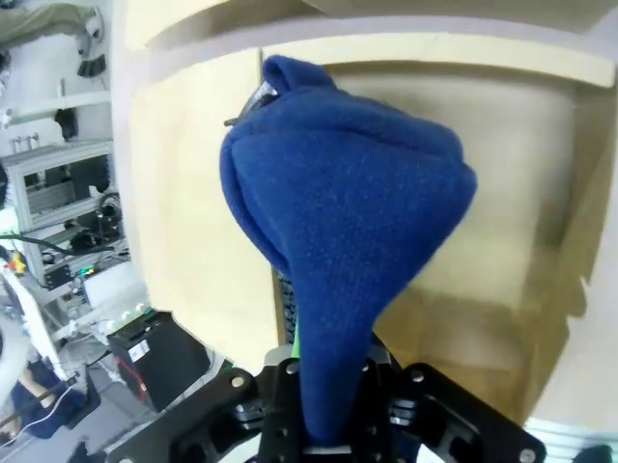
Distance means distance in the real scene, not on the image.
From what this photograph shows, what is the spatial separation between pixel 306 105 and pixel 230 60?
13.1 centimetres

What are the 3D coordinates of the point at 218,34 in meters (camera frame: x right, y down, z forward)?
(-0.083, -0.185, 0.270)

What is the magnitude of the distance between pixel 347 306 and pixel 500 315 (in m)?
0.215

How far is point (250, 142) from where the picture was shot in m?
0.084

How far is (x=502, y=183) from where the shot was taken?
0.681ft

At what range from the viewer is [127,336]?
1.716 meters

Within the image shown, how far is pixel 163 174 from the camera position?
10.72 inches

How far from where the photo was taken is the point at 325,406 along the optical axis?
8.3 cm

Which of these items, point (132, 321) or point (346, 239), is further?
point (132, 321)

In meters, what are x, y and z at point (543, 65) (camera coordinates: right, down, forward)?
(0.096, -0.071, 0.107)

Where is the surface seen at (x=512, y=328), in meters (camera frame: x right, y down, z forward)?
(0.158, 0.071, 0.234)

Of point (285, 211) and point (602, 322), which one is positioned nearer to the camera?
point (285, 211)

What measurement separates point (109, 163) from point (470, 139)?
1.975 meters

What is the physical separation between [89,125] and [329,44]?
7.391ft

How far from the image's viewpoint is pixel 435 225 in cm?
7.6

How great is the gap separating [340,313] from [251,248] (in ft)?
0.495

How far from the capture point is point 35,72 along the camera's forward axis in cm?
195.0

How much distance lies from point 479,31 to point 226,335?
0.981 feet

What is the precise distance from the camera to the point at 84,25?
147.4cm

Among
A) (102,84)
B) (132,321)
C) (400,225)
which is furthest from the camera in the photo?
(132,321)

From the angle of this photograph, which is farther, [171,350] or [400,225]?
[171,350]

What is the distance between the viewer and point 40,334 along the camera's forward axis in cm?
147.9

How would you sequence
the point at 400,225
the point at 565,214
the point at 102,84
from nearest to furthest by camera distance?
the point at 400,225
the point at 565,214
the point at 102,84
